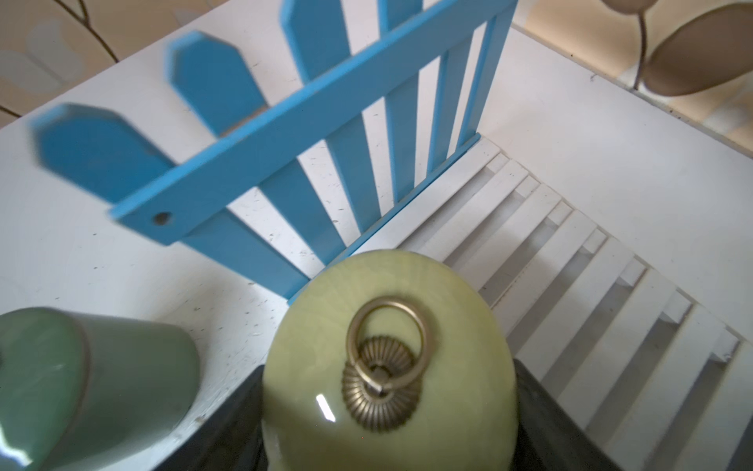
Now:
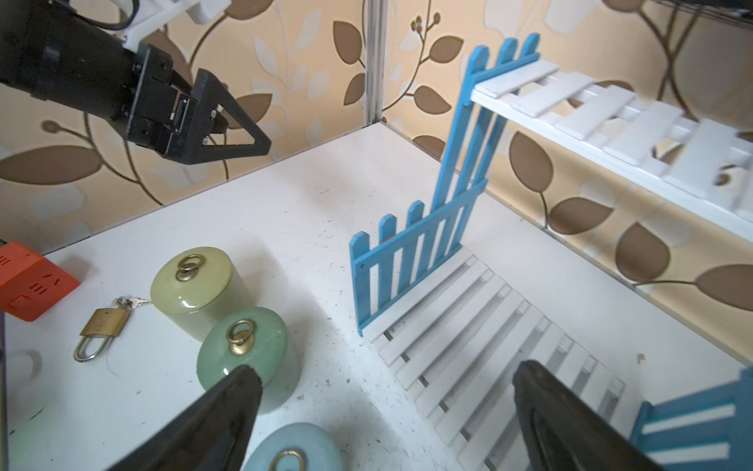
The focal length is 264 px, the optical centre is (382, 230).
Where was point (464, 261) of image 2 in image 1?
[485, 163]
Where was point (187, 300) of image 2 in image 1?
out of view
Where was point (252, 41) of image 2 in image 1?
out of view
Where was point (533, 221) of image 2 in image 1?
[612, 78]
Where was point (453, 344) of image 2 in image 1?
hidden
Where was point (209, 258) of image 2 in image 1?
out of view
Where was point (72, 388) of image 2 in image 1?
out of view
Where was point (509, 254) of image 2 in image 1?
[567, 142]
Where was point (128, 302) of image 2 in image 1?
out of view
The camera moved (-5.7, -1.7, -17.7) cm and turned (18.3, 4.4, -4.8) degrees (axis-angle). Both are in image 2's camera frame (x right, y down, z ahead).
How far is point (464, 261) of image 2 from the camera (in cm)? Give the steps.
Match in image 1: (485, 163)
Lens distortion: small
Without the rotation = (485, 163) rotated by (-18.3, -4.4, 4.8) degrees = (462, 257)
Shift in y = 257 − 261 = -4 px, too small to triangulate
Depth by eye ≈ 42.3 cm
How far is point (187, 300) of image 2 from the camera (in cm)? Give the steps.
Match in image 1: out of view, so can't triangulate
Depth by eye ≈ 27.5 cm
